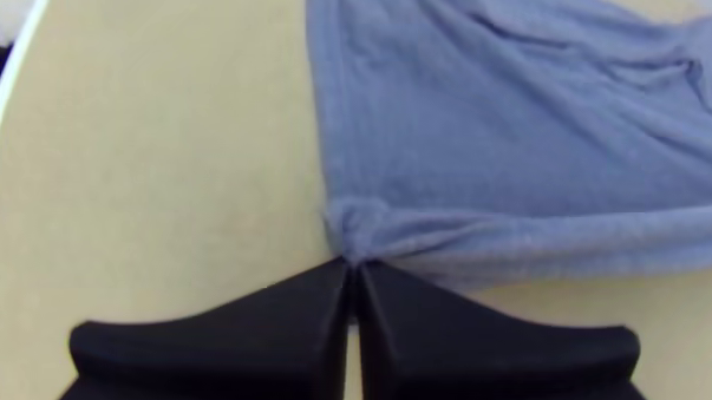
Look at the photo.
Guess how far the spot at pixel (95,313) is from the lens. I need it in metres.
0.181 m

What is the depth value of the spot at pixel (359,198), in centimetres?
20.9 cm

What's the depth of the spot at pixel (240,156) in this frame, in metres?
0.218 m

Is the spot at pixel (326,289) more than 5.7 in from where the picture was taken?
no

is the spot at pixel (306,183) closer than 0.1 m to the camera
no

